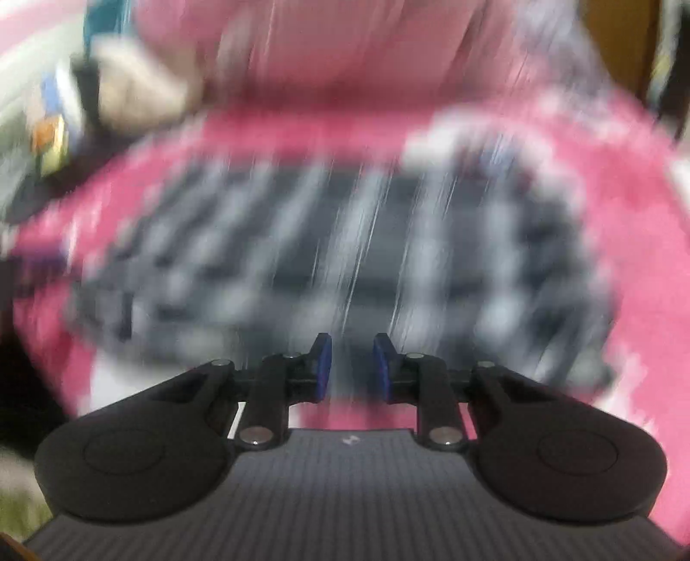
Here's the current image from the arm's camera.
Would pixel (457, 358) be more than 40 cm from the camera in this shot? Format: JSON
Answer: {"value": false}
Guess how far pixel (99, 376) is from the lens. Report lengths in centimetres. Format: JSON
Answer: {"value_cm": 21.2}
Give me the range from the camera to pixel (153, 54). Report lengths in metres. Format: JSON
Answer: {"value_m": 0.387}
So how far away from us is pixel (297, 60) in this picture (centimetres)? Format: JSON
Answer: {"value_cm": 35.3}
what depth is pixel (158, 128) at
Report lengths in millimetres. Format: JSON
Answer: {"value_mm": 522}
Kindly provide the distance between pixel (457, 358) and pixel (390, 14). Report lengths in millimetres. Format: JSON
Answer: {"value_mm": 407}
